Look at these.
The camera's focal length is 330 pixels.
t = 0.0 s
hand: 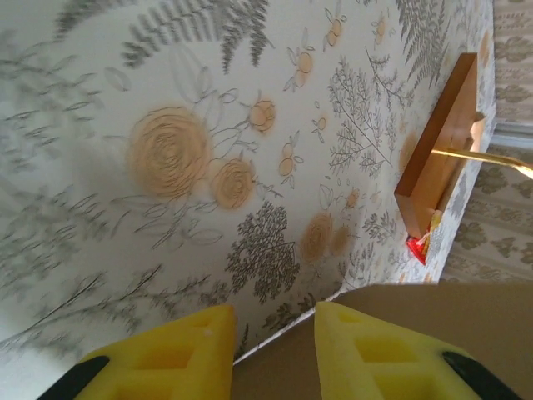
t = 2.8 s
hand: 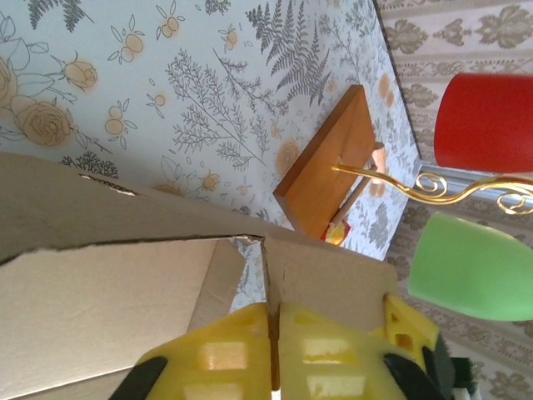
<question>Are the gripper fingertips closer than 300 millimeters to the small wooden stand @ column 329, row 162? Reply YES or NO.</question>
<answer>NO</answer>
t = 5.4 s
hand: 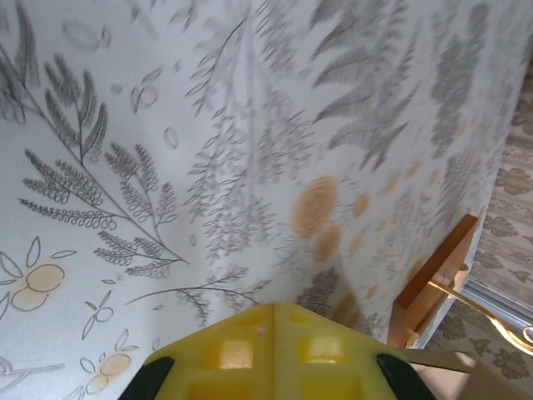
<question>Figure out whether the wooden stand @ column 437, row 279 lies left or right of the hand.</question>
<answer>right</answer>
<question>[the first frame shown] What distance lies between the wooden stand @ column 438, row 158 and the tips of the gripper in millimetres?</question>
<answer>368 millimeters</answer>
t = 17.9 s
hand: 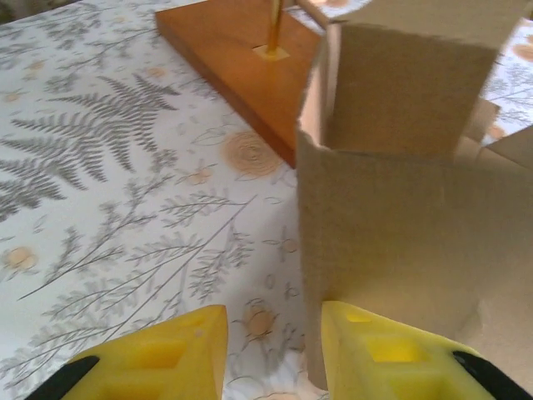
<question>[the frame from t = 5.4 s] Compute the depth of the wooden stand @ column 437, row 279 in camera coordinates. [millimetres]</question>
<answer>461 millimeters</answer>
